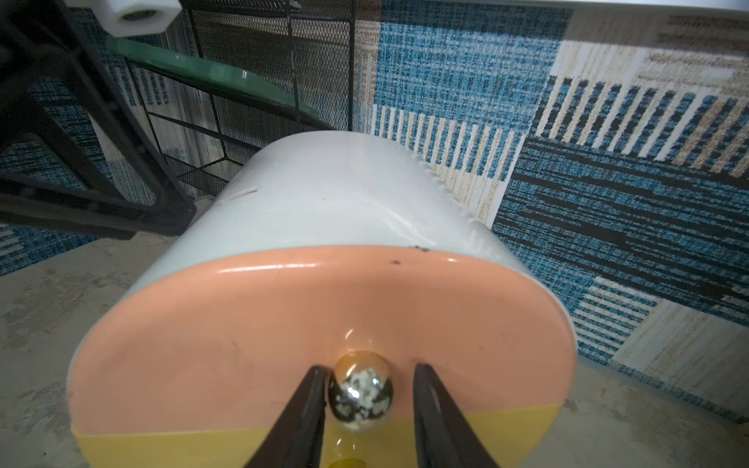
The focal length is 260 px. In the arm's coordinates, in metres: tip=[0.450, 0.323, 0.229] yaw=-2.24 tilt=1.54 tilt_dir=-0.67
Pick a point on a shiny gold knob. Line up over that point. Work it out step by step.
Shiny gold knob: pixel (360, 390)
Where the gripper would land: (371, 381)
Gap right in the picture ≈ -0.004 m
Gap up in the picture ≈ -0.007 m
Picture right, in the arm's axes = (cos(yaw), sin(yaw)) = (cos(-2.24), sin(-2.24)) = (-0.620, -0.784)
Picture up, in the arm's axes = (-sin(yaw), cos(yaw)) = (0.784, -0.620)
Move = gap right · picture right + gap up · picture up = -0.004 · (-0.620, -0.784) + (-0.007) · (0.784, -0.620) = (-0.003, 0.007) m
New position = tip + move = (0.450, 0.323) + (-0.003, 0.007) = (0.447, 0.330) m
Distance to move = √((-0.003)² + 0.007²) = 0.008 m
Lined up before the move (within 0.02 m)? 0.008 < 0.02, so yes
